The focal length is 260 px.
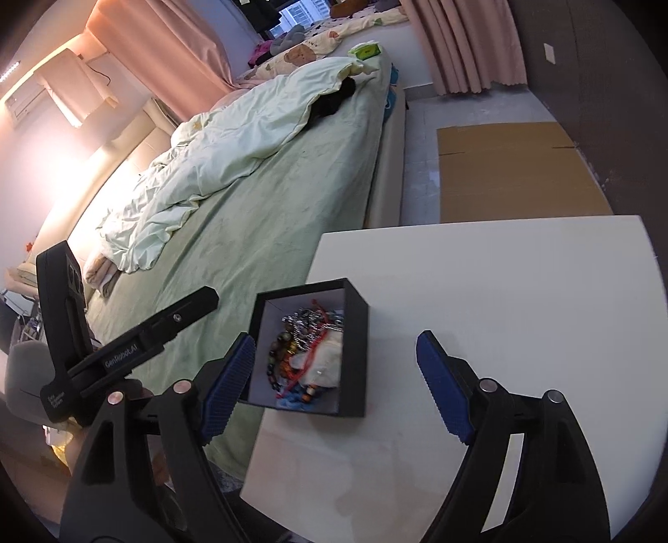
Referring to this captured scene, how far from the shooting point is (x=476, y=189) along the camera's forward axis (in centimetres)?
82.1

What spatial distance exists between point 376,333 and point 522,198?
0.827 m

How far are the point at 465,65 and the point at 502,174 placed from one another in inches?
30.80

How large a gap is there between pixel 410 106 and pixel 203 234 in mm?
1482

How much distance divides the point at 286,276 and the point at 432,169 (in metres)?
0.895

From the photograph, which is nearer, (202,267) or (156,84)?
(202,267)

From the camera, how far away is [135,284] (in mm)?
725

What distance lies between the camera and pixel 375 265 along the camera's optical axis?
0.963 feet

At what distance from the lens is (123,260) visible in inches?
35.21

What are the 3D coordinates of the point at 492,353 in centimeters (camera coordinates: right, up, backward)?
(13.7, -7.4, -18.4)

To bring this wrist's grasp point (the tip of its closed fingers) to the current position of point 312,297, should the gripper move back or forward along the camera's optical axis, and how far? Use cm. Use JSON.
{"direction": "forward", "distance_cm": 12.5}

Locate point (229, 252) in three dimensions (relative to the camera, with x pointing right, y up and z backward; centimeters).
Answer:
(-20.2, 3.0, -46.4)

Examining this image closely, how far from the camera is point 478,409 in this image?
6.4cm

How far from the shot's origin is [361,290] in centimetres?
28.4

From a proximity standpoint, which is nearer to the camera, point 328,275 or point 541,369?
point 541,369

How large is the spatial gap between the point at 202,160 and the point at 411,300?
0.741m

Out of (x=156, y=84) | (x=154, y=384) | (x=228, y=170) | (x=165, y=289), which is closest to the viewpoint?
(x=154, y=384)

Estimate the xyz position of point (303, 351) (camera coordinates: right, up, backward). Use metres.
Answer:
(-0.030, -0.081, -0.238)

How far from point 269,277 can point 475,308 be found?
0.277 metres

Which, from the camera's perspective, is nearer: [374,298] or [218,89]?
[374,298]

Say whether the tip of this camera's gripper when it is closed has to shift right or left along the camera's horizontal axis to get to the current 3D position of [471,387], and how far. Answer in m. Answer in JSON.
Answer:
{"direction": "right", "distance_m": 0.045}

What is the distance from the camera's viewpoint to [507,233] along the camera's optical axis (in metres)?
0.231

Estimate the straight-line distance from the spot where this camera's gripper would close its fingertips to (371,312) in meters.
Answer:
0.140

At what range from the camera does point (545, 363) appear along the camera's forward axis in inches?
5.99

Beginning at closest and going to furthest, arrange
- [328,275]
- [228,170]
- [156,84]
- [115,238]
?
[328,275] → [228,170] → [115,238] → [156,84]

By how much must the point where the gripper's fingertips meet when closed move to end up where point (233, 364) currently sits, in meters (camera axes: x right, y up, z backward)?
(-0.040, -0.001, 0.041)

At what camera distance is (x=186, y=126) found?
117.9 cm
